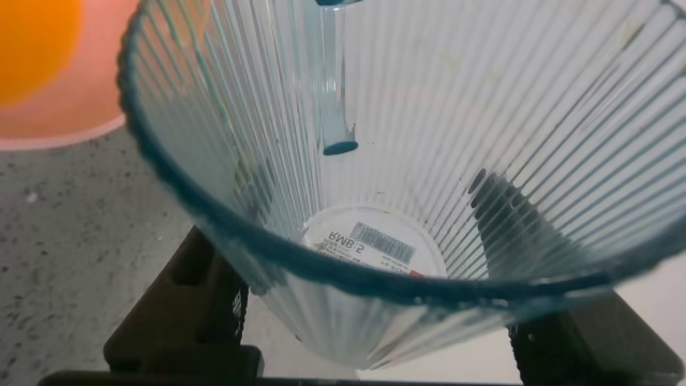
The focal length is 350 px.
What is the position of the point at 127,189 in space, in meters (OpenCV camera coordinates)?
(-0.124, -0.004, 0.201)

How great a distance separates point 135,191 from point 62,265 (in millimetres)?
57

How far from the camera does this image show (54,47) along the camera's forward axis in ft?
0.422

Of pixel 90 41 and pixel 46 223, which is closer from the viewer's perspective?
pixel 90 41

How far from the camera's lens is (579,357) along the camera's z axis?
0.067 m

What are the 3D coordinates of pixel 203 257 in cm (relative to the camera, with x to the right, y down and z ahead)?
(-3.3, 1.5, 8.4)

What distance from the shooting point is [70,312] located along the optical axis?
0.166 metres

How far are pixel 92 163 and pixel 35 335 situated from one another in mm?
83

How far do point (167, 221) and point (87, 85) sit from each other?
0.125m

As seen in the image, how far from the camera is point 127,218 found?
0.200 metres

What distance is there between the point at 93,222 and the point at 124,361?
14.9cm

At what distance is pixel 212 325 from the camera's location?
2.78 inches

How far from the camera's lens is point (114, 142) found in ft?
0.634

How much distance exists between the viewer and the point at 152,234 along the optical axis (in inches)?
8.61

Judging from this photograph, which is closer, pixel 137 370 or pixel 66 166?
pixel 137 370

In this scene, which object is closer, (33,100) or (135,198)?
(33,100)

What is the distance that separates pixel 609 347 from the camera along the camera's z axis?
6.6cm

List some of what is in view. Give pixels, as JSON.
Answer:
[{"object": "ribbed cup", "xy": [450, 139]}]
